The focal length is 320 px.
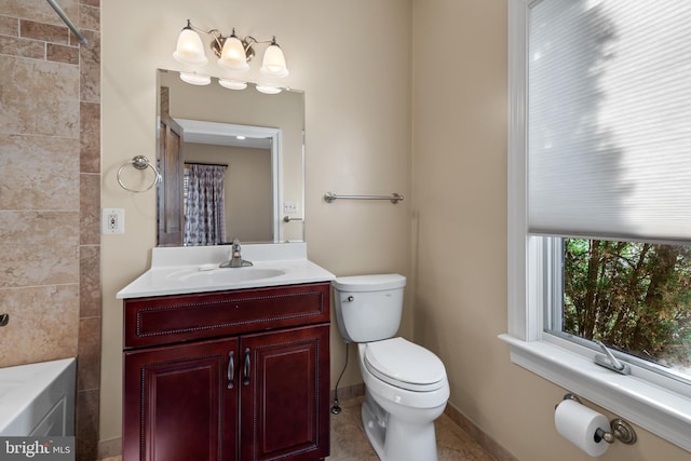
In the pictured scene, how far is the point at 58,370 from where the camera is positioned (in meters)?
1.34

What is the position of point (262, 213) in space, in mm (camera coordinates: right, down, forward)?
(-466, -98, 1788)

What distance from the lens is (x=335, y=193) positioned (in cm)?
194

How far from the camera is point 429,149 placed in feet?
6.45

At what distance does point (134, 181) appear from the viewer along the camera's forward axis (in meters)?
1.53

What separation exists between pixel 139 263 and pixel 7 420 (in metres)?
0.70

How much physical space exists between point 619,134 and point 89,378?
7.69 ft

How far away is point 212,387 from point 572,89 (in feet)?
5.70

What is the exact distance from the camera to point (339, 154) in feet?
6.39

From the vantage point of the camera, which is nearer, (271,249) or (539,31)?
(539,31)

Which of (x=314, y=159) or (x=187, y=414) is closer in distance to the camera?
(x=187, y=414)

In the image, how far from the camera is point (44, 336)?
1422mm

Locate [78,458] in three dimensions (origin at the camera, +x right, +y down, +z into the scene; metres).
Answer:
(-1.24, 1.05, 1.46)

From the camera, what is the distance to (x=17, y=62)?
1361 mm

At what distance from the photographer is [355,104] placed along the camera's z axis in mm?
1980

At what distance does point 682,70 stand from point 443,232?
1132 millimetres

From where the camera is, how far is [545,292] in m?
1.36

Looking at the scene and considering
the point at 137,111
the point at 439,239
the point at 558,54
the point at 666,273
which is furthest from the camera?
the point at 439,239

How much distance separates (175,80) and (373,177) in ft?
3.93

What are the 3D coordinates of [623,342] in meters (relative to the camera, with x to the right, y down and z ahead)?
(0.98, 0.40, 1.12)

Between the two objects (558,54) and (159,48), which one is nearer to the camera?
(558,54)

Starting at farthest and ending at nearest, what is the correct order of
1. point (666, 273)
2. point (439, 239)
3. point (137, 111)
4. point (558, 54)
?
point (439, 239) → point (137, 111) → point (558, 54) → point (666, 273)

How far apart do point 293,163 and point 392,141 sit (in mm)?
689
